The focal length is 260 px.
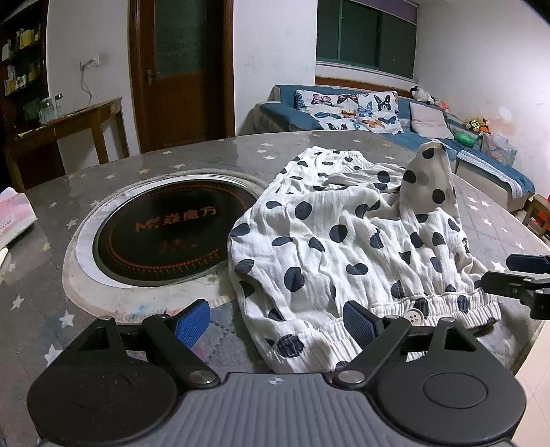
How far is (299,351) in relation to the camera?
0.15 meters

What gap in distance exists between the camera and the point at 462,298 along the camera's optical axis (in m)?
0.18

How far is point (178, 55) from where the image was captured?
5.567ft

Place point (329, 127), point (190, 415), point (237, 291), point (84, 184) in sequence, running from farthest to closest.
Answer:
point (329, 127), point (84, 184), point (237, 291), point (190, 415)

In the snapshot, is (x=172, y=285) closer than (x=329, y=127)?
Yes

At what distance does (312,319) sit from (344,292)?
36 mm

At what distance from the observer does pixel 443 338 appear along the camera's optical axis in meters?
0.07

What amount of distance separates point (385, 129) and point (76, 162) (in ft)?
9.46

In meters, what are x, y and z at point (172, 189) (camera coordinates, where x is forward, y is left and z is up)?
(0.379, 0.166, 0.082)

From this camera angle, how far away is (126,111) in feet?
5.44

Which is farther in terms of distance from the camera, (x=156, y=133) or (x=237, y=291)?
(x=156, y=133)

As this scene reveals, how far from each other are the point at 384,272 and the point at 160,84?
7.905 ft

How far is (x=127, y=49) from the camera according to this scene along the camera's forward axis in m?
1.33

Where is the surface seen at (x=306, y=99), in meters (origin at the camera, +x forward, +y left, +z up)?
(1.910, -0.253, 1.198)

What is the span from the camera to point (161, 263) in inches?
9.68

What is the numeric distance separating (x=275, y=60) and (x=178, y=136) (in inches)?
44.49

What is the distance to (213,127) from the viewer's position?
220.5 cm

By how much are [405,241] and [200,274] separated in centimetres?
20.4

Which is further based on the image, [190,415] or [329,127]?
[329,127]

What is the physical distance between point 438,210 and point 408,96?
324.4cm

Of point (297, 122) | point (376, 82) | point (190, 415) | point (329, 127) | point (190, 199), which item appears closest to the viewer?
point (190, 415)

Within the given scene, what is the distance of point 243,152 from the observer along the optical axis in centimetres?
50.0

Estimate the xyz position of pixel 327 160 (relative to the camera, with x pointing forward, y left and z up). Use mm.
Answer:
(445, -93, 147)
